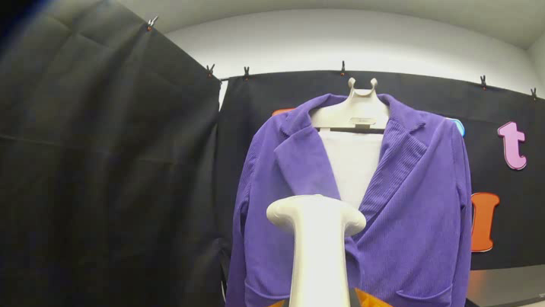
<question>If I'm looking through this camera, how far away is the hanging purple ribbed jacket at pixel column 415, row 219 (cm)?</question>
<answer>33.9 cm</answer>
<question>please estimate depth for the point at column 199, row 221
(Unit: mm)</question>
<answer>1124 mm</answer>
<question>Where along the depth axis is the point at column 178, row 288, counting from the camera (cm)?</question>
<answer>86.8 cm</answer>
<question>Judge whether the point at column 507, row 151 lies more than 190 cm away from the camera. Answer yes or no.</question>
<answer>no</answer>
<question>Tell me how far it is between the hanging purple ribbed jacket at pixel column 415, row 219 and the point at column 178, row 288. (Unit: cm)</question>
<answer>98.9 cm</answer>
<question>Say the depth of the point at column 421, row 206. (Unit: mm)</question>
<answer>345 mm</answer>
